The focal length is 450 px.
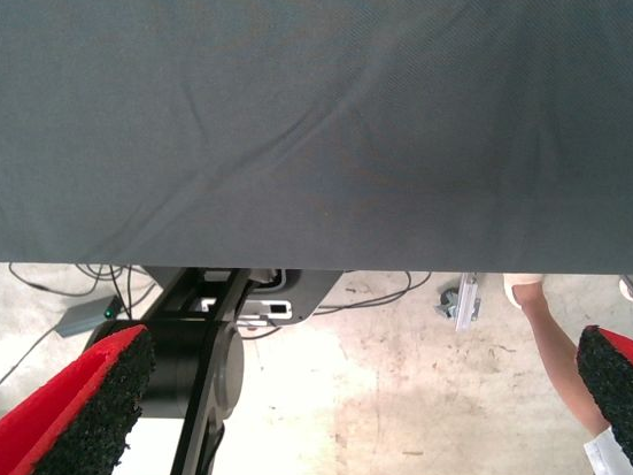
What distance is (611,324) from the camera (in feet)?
5.141

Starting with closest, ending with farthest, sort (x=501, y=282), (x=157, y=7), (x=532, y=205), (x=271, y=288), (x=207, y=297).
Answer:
(x=157, y=7)
(x=532, y=205)
(x=207, y=297)
(x=271, y=288)
(x=501, y=282)

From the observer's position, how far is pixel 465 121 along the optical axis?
0.204 m

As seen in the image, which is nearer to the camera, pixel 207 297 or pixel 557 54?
pixel 557 54

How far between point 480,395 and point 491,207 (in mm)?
1862

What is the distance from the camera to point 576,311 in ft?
5.034

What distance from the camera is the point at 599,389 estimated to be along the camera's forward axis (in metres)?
0.089

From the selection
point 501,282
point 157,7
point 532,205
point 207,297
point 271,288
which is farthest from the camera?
point 501,282

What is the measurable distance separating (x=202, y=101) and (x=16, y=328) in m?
1.905

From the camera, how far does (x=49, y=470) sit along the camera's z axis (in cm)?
6.4

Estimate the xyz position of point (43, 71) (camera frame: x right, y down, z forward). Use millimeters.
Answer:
(-122, -74, 199)

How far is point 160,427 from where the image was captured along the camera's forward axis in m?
0.473

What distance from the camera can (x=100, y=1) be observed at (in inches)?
7.15

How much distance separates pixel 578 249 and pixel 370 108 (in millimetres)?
144

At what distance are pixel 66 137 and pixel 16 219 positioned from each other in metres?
0.065

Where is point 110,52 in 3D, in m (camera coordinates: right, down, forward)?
(-0.089, -0.080, 0.193)

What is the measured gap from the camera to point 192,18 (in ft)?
0.602

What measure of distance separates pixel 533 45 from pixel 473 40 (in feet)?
0.084

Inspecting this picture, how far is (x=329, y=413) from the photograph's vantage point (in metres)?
1.971

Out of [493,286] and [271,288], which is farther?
[493,286]

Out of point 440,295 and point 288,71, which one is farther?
point 440,295

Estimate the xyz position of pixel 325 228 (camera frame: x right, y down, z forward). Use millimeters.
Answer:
(5, -5, 242)

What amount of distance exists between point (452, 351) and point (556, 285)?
459 millimetres
